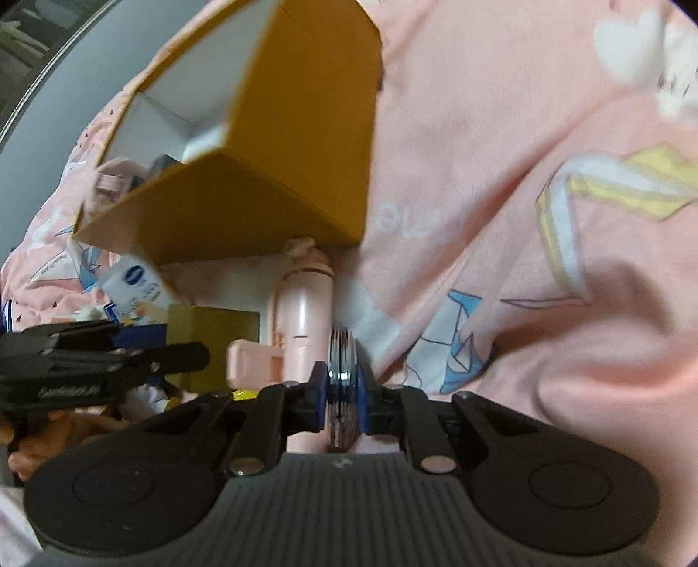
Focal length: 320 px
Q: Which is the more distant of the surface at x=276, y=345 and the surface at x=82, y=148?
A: The surface at x=82, y=148
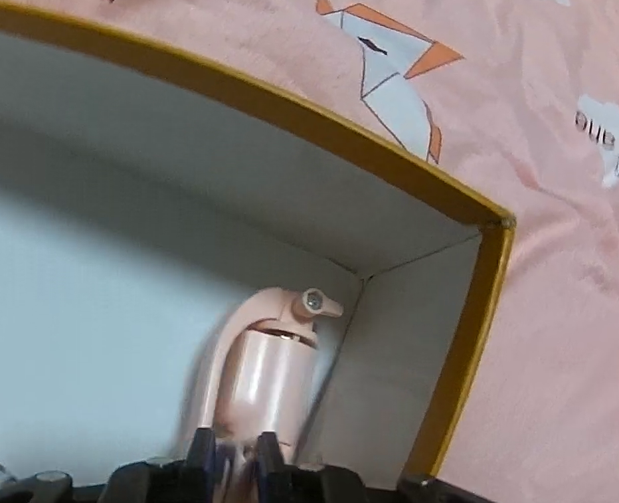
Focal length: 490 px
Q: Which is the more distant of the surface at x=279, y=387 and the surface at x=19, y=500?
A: The surface at x=279, y=387
